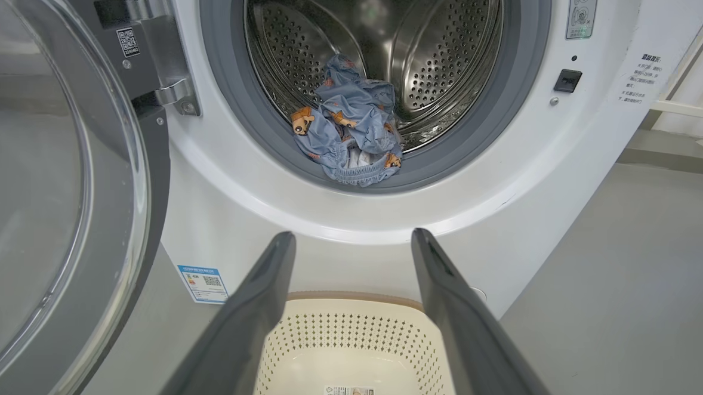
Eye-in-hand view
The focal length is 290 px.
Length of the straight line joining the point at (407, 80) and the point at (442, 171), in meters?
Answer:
Looks like 0.284 m.
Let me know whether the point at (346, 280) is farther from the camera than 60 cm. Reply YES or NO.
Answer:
NO
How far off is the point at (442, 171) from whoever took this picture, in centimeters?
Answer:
I'd say 33.9 cm.
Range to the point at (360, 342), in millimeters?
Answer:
488 mm.
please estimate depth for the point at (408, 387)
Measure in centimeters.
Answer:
Roughly 45.1 cm from the viewpoint.
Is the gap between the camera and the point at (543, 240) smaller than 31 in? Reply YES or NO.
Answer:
YES
